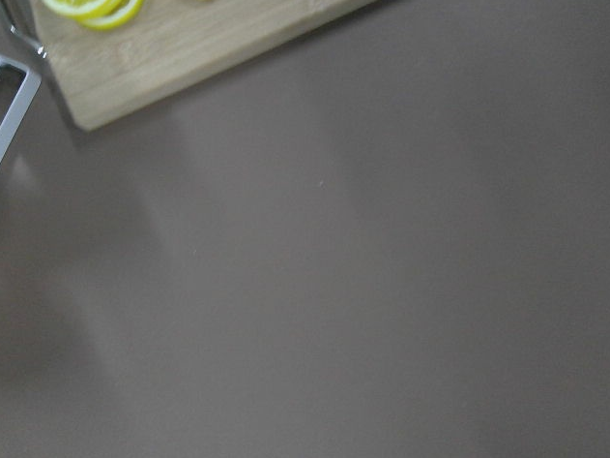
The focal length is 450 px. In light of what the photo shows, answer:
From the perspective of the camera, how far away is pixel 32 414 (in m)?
0.30

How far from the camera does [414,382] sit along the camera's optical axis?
0.977ft

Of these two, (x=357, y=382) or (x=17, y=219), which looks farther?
(x=17, y=219)

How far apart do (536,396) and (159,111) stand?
1.065 ft

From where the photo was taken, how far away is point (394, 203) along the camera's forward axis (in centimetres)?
31.4

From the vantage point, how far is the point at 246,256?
12.29 inches

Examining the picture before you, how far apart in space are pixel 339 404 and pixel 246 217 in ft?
0.46

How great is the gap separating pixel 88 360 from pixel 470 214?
0.921 feet

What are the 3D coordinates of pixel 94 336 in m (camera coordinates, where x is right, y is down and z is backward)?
(-0.145, 0.074, -0.309)

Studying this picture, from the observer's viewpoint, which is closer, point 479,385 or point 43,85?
point 479,385

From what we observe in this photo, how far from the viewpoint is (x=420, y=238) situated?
310mm

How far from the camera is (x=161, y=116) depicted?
327 mm

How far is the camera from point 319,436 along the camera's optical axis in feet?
0.97

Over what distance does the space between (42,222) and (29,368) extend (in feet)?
0.33

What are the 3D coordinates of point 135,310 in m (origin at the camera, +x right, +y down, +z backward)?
(-0.117, 0.056, -0.310)

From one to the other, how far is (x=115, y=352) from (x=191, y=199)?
117mm

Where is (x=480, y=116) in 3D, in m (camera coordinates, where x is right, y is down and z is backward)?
(0.125, -0.080, -0.320)

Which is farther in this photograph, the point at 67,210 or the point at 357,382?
the point at 67,210

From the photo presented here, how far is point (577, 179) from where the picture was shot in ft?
1.02

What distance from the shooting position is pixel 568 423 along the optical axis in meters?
0.29

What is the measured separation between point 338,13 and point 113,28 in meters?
0.16
